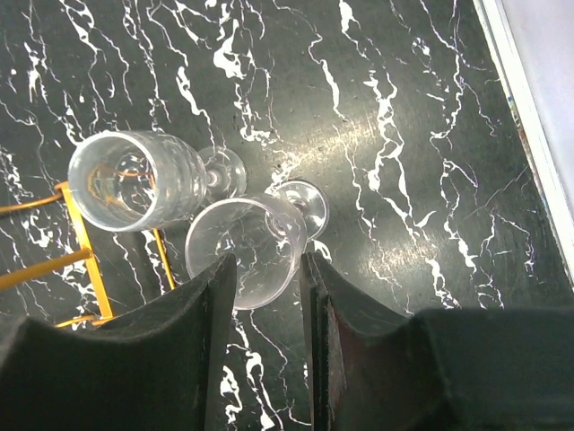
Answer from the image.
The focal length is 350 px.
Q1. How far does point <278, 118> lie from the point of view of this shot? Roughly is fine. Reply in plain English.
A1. The image puts point <278, 118> at a depth of 0.36 m.

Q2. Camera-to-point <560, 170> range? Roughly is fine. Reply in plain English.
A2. In camera coordinates, point <560, 170> has a depth of 0.32 m.

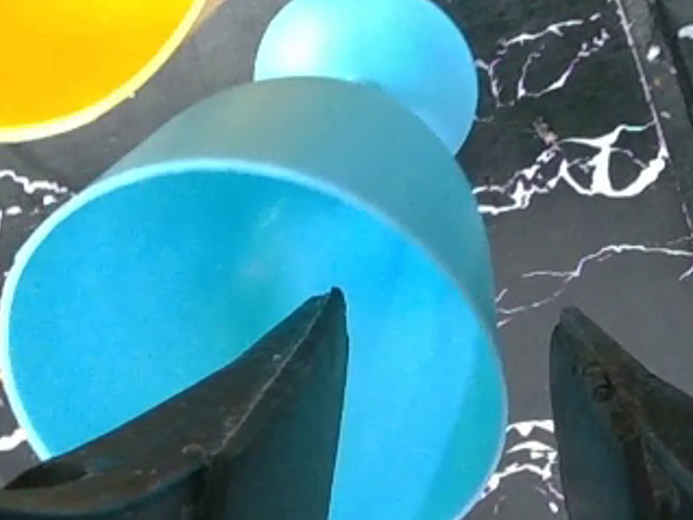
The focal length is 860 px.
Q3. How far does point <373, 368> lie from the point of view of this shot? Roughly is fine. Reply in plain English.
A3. The image puts point <373, 368> at a depth of 0.20 m.

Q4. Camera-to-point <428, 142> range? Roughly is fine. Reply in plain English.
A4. In camera coordinates, point <428, 142> has a depth of 0.17 m.

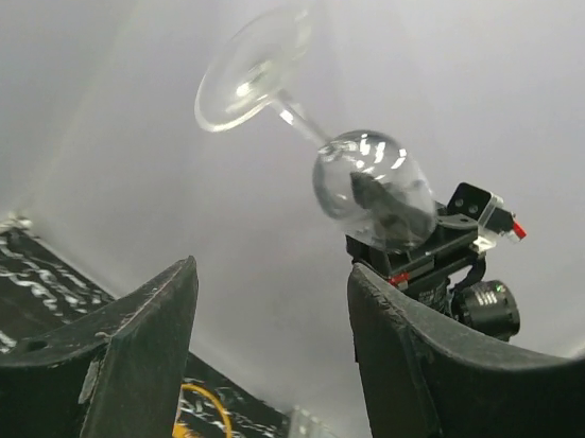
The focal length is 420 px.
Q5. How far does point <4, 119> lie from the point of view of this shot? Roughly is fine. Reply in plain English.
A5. The image puts point <4, 119> at a depth of 0.62 m.

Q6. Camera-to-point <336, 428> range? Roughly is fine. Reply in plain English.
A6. In camera coordinates, point <336, 428> has a depth of 0.96 m.

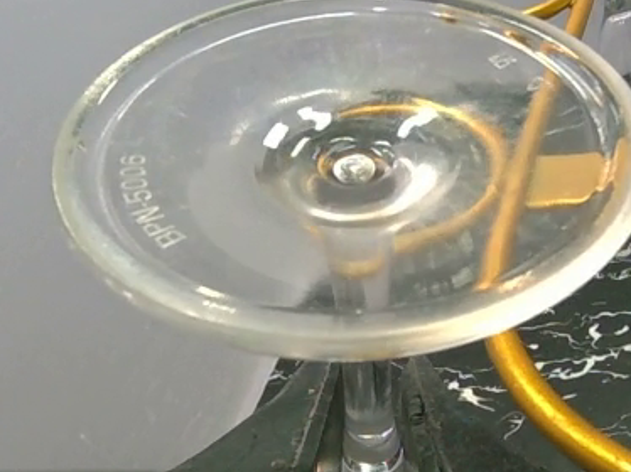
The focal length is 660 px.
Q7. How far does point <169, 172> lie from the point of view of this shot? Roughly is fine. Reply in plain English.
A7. The image puts point <169, 172> at a depth of 0.10 m.

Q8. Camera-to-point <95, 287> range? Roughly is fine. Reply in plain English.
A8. In camera coordinates, point <95, 287> has a depth of 0.53 m.

